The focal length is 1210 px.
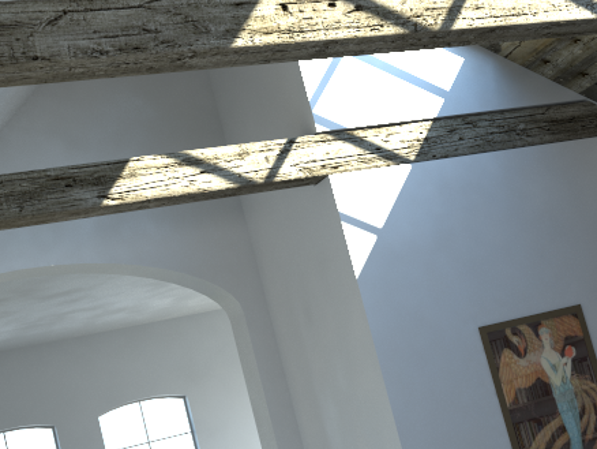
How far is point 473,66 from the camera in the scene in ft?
23.9

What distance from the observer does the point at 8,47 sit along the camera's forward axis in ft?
13.4

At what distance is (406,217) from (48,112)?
2.35 meters

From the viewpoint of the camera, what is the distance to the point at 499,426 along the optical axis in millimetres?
6654

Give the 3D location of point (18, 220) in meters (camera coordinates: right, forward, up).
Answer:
(-1.36, 6.02, 0.02)

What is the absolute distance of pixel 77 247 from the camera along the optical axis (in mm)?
7361

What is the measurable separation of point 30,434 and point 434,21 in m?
8.52

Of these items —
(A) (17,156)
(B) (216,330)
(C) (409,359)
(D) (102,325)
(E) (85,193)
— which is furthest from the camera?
(B) (216,330)

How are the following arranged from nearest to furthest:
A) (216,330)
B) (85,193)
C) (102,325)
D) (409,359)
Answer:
(85,193)
(409,359)
(102,325)
(216,330)

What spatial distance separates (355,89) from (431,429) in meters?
1.96

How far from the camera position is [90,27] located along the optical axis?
4217 mm

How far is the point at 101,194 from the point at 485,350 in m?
2.29

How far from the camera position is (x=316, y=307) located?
7.08m

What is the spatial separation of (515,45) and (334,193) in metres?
1.54

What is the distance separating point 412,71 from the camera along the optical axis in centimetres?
710

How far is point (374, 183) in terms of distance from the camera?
6784 millimetres

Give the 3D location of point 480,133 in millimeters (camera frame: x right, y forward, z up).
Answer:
(1089, 7178, 546)

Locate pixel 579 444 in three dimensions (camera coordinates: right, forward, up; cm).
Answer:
(161, 682, -126)

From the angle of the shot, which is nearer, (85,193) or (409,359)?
(85,193)

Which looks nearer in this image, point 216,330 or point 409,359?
point 409,359

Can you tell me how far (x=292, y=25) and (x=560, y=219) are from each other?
3208 millimetres

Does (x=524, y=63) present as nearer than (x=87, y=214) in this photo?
No

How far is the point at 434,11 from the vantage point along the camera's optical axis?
15.8 ft
